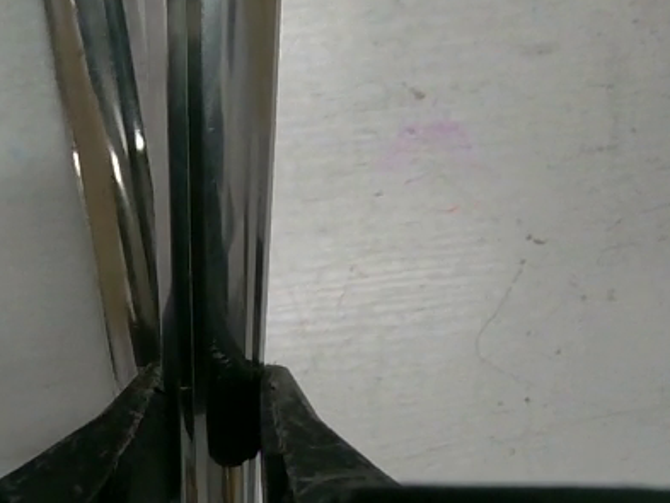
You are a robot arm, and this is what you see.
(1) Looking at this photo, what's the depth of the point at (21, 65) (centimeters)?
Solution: 15.8
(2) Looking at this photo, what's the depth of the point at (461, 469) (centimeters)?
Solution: 21.6
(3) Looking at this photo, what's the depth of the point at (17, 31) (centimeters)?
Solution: 15.7
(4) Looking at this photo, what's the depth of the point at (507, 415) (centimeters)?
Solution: 21.7
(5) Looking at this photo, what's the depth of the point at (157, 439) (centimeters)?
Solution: 11.7
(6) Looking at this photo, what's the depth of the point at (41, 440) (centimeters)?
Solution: 17.4
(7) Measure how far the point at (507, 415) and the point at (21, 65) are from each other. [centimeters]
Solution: 17.3
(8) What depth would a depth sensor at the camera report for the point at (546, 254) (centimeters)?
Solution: 21.1
